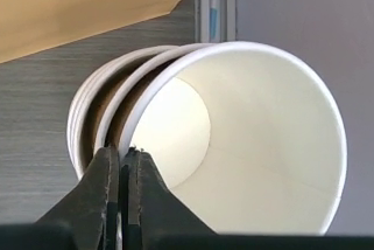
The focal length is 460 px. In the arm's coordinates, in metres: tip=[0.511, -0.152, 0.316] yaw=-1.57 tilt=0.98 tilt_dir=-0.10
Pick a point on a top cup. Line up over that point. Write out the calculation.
Top cup: at (262, 140)
Going straight down, the gripper lands at: (87, 154)
Error right in the picture: about 0.063 m
Error up in the picture: about 0.008 m
Picture right, in the arm's axes = (cos(yaw), sin(yaw)) = (cos(-1.57), sin(-1.57)) = (0.001, -1.000)
Picture up, in the arm's axes = (-sin(yaw), cos(yaw)) = (1.000, 0.001)
Move = error right * picture right + error up * picture up = 0.063 * (0.001, -1.000) + 0.008 * (1.000, 0.001) = (0.008, -0.063) m
New position = tip + move = (0.511, -0.152) + (0.008, -0.063) = (0.519, -0.215) m
Distance to move = sqrt(0.008^2 + (-0.063)^2) = 0.064 m
Lined up to begin with (within 0.02 m)? 0.064 >= 0.02, so no
